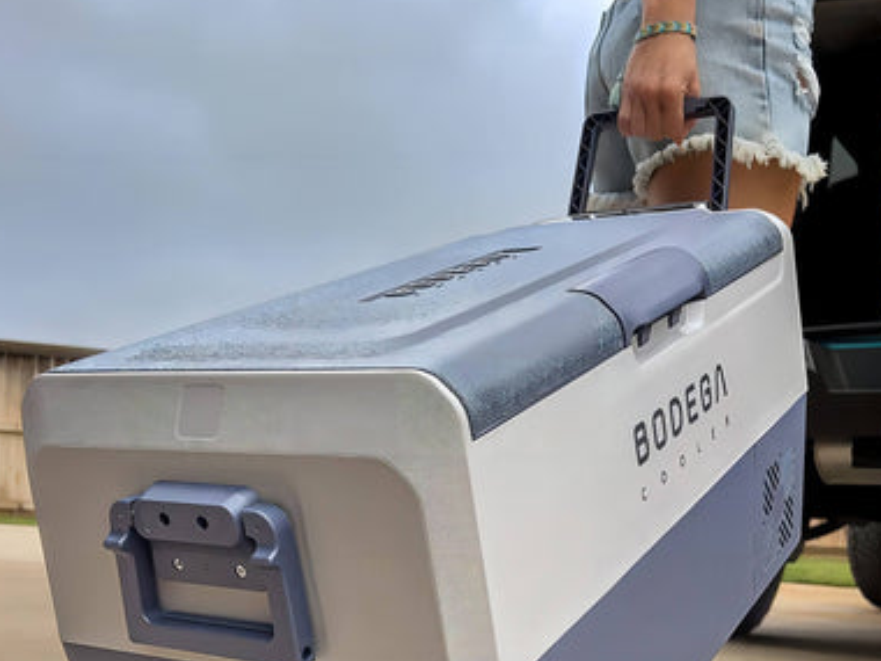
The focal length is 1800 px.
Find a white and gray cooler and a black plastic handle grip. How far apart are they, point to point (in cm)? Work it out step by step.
White and gray cooler: pixel (423, 541), depth ≈ 145.4 cm
Black plastic handle grip: pixel (692, 114), depth ≈ 196.1 cm
Difference across the image ≈ 51.5 cm
Depth difference = 196.1 − 145.4 = 50.7 cm
Total distance = √(difference across the image² + depth difference²) = √(51.5² + 50.7²) = 72.3 cm
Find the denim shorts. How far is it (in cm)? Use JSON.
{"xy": [726, 54], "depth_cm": 201.1}
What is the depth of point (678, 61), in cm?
193.9
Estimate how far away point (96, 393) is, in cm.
156.4
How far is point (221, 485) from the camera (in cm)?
151.7
